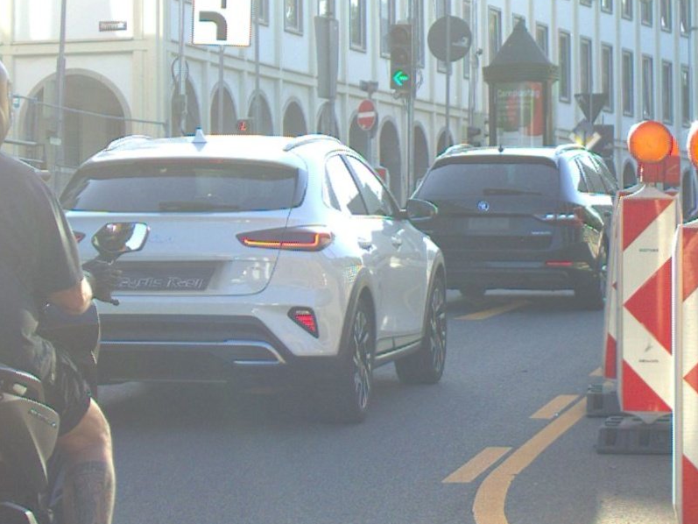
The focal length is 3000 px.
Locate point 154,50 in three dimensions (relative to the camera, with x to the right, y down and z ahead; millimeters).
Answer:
(-3847, -4168, 59328)

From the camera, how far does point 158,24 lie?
59243mm

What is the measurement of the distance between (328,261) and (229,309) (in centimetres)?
55

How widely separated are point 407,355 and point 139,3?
144 ft

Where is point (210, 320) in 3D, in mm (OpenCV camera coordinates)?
(-675, 281, 14657)

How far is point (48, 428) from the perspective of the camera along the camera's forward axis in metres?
7.48

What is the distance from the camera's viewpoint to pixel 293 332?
14.6 meters

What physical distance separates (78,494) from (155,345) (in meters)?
6.84

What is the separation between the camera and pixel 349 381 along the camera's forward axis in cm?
1484

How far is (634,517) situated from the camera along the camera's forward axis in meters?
11.8

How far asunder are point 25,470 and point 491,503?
191 inches

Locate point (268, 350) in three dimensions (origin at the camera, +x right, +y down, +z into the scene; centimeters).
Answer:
(-39, 43, 1463)

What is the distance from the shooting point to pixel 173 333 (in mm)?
14726

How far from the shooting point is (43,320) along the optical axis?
783cm

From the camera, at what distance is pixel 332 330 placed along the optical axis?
14.8 meters

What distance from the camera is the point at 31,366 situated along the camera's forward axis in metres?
7.68
